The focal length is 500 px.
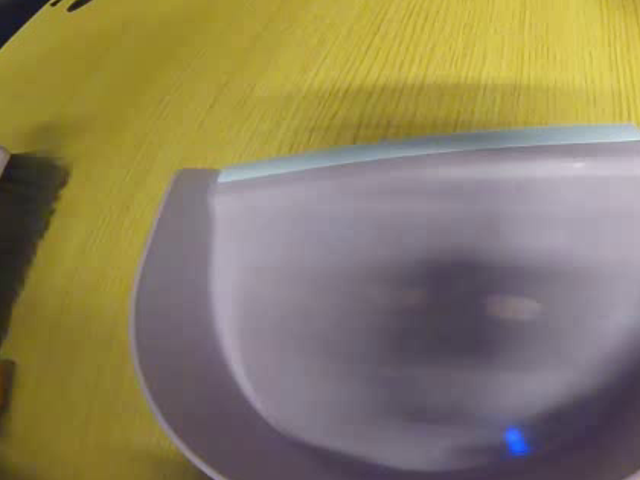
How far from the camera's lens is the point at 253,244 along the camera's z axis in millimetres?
170

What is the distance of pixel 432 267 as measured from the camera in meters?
0.15

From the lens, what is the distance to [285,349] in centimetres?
15.4

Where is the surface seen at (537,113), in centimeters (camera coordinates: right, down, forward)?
(8.4, -6.0, 17.6)

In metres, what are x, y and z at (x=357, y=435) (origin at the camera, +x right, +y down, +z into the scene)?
(0.010, 0.066, 0.135)

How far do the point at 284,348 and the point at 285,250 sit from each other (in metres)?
0.04

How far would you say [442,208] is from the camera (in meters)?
0.15

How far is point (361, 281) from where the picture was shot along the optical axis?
0.15 metres

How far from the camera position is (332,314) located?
154 mm

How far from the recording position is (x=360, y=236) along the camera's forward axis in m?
0.16

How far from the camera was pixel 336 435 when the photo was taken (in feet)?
0.45

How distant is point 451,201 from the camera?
15.4cm

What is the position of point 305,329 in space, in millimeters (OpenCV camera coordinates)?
(-5, 33, 154)
